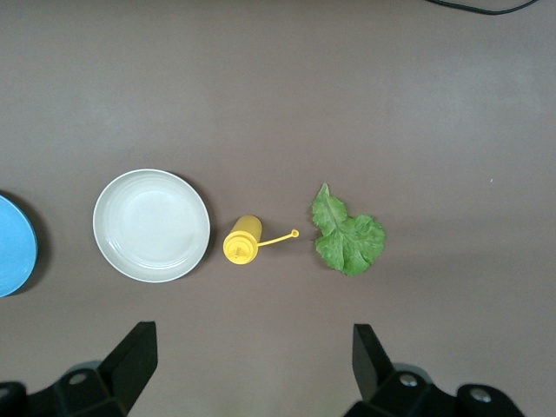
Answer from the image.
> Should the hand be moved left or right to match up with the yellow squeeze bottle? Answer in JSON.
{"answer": "left"}
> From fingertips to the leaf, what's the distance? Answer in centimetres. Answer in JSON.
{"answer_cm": 44.5}
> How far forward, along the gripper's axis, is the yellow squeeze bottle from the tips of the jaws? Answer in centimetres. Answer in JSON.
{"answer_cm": 28.5}
